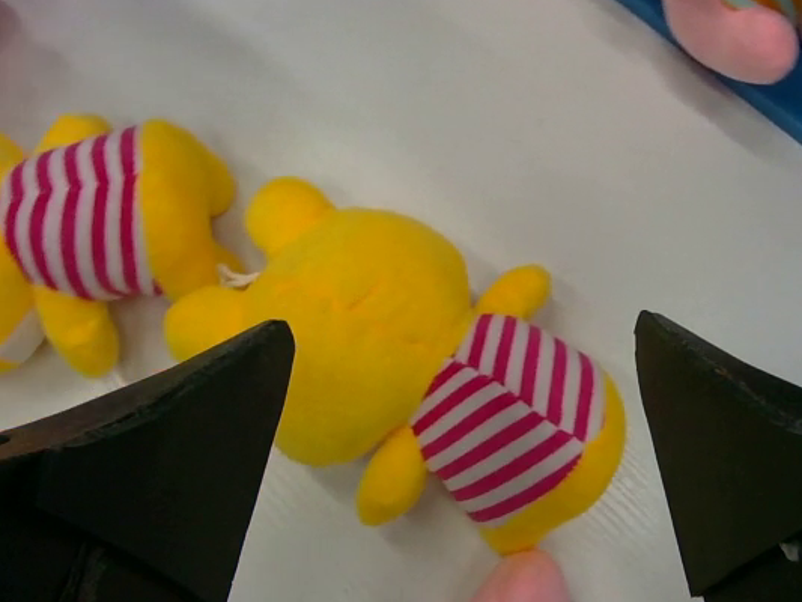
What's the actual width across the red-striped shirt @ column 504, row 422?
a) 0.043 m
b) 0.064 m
b

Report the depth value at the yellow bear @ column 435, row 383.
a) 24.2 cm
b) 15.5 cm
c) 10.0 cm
a

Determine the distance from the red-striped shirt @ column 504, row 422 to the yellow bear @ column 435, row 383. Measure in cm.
3.2 cm

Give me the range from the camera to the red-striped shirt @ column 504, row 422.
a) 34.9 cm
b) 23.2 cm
b

